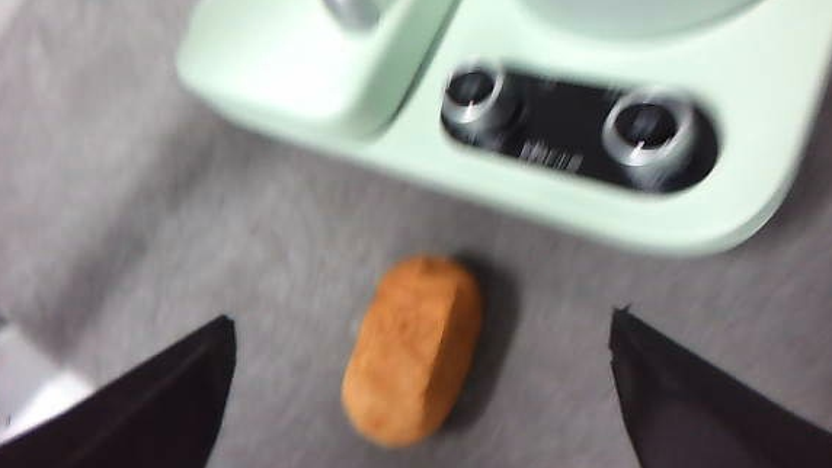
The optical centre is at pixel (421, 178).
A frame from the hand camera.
**Could you estimate the x, y, z coordinates of the potato relative to the camera? I'd like them in mm, and the axes are x right, y up, z forward.**
(0, -70, 307)

